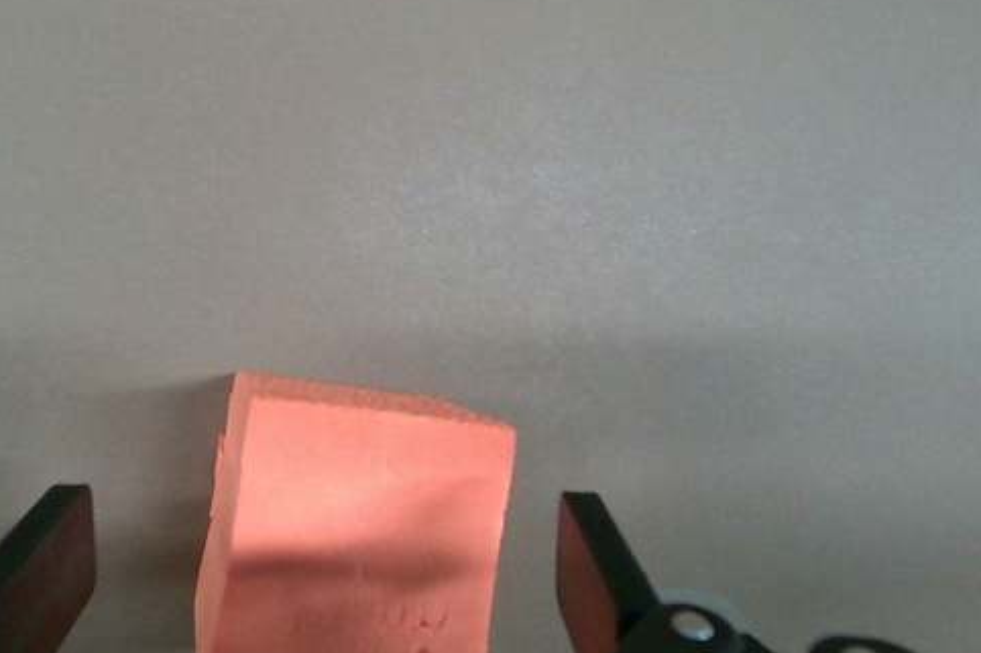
Distance of the orange block from the gripper fingertips? No need to be exact. -> Something like 1 cm.
